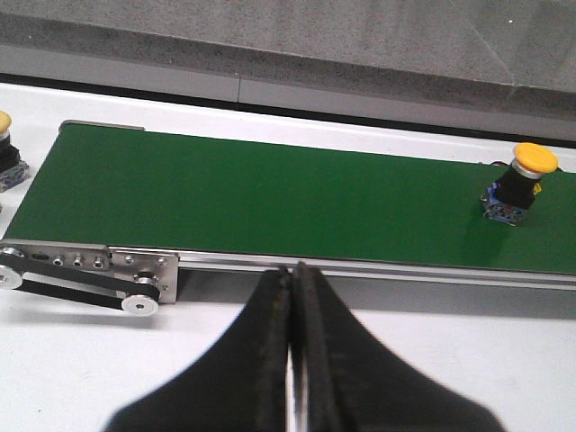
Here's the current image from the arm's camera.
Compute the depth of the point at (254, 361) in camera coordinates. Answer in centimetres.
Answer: 7.1 centimetres
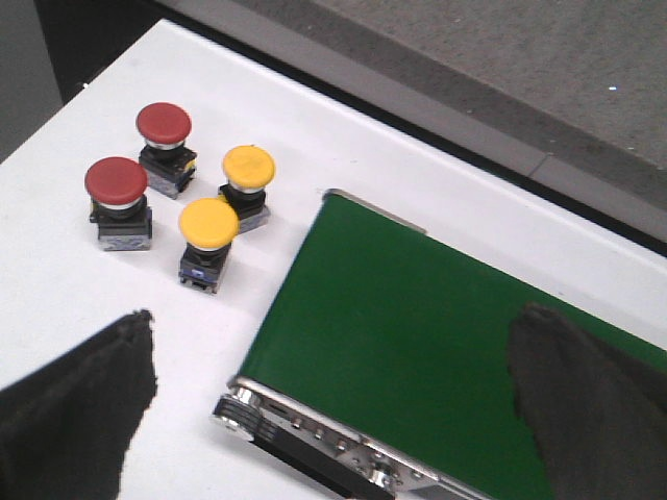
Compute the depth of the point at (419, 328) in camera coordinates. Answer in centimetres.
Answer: 33.7 centimetres
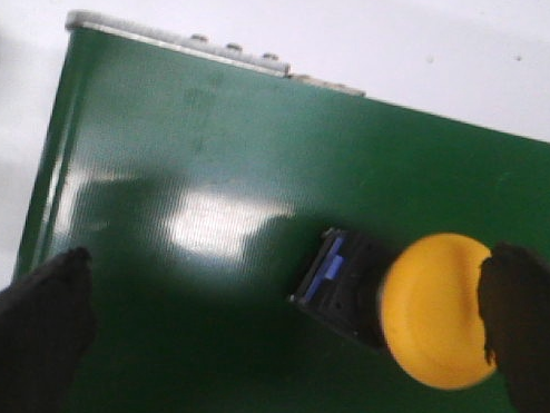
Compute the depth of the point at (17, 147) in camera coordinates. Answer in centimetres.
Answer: 24.8 centimetres
